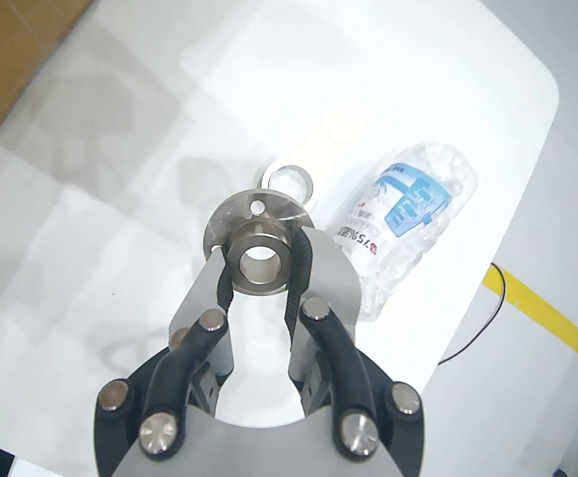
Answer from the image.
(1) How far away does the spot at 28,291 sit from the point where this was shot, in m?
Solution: Roughly 0.196 meters.
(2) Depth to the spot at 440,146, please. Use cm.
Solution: 21.3 centimeters.
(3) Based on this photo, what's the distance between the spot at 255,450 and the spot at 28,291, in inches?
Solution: Estimated: 9.6 inches.
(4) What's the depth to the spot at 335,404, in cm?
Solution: I'd say 6.3 centimeters.
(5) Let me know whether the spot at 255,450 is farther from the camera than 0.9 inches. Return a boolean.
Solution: true
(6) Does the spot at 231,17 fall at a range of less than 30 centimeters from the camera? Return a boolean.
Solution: true
